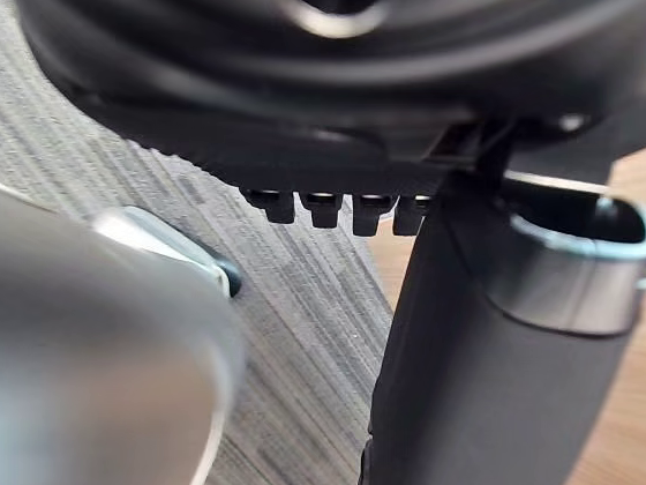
1. Which is at a greater distance from the camera, the spot at pixel x=528, y=164 or the spot at pixel x=261, y=482?
A: the spot at pixel x=261, y=482
B: the spot at pixel x=528, y=164
A
2. Is the spot at pixel x=81, y=435 less than 8cm from the camera?
A: Yes
B: No
B
3. Taking depth into account, what's the distance between the spot at pixel x=528, y=164 and the spot at pixel x=261, y=482?
A: 67cm
B: 20cm
C: 11cm
D: 36cm
A
